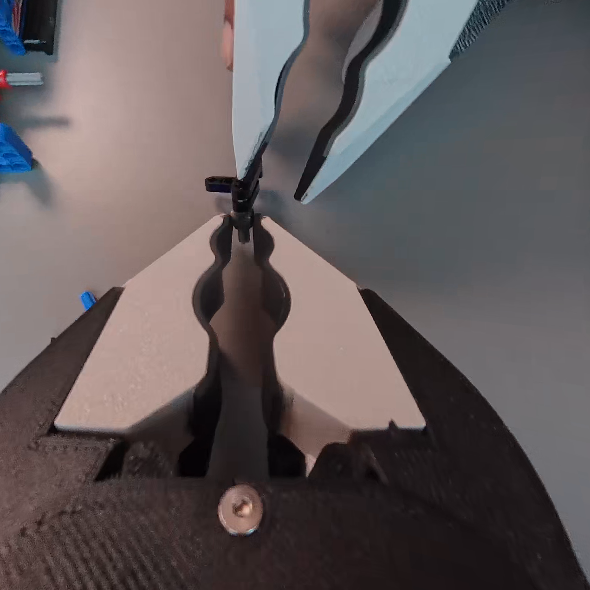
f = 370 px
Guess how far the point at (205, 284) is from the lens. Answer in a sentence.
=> The point at (205, 284) has a depth from the camera of 9.6 cm.
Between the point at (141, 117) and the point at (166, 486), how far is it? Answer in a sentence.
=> The distance separating the point at (166, 486) and the point at (141, 117) is roughly 16.2 cm.
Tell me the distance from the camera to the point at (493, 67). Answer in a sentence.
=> The distance between the camera and the point at (493, 67) comes out to 20.2 cm.
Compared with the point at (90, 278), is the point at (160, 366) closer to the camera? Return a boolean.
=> True
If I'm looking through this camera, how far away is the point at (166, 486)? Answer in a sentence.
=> The distance between the lens and the point at (166, 486) is 5.4 cm.
